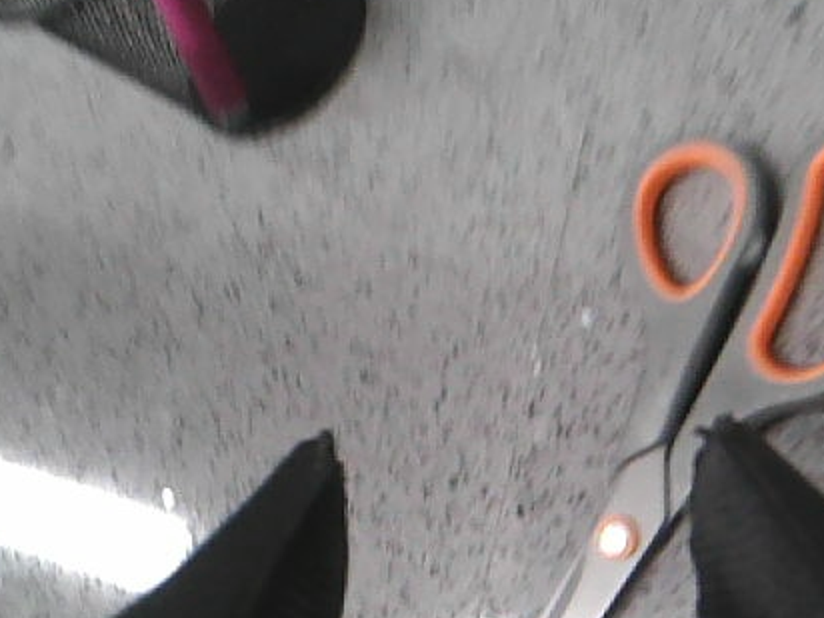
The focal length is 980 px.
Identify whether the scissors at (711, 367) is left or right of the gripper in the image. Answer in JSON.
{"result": "right"}
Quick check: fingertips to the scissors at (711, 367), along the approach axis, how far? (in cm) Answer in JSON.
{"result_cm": 12.1}
